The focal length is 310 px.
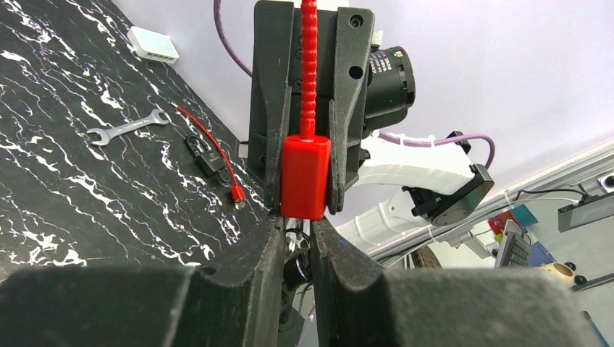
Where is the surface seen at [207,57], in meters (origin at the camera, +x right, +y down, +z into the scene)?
(-0.235, -0.299, 0.781)

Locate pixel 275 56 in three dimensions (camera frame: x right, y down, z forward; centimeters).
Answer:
(-1.4, -6.4, 16.7)

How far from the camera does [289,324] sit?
62.1 cm

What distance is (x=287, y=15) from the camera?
17.1 centimetres

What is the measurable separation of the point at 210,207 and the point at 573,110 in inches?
31.54

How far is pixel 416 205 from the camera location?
1.607ft

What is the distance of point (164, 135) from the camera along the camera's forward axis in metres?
0.631

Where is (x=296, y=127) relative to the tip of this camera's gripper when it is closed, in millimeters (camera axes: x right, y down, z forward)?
(0, -46, 29)

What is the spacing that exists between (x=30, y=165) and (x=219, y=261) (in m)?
0.478

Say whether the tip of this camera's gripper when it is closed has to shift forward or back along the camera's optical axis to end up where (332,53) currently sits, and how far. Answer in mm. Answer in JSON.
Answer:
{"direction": "forward", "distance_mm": 27}

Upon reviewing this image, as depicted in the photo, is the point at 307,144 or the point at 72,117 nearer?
the point at 307,144

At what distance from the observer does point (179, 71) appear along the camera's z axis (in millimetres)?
805

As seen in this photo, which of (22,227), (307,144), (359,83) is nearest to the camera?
(307,144)

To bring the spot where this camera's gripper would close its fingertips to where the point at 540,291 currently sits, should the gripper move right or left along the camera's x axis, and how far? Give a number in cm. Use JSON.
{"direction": "right", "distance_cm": 2.7}

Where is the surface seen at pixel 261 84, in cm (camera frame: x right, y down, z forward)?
(-2.1, -4.8, 16.3)

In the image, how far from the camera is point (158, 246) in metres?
0.498

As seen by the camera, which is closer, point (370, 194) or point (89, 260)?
point (89, 260)

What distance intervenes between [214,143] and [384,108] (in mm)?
542

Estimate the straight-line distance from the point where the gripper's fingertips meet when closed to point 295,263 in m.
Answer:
0.527

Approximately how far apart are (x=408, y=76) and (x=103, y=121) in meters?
0.511

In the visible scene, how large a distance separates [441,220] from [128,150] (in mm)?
535

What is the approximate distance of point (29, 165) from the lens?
415 millimetres

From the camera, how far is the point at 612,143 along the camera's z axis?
26.55 inches

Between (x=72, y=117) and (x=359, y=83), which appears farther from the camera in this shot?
(x=72, y=117)

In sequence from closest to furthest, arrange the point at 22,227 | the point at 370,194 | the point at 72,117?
the point at 22,227 → the point at 72,117 → the point at 370,194

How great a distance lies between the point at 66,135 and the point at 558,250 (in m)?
3.501

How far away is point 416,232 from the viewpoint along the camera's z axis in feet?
2.825
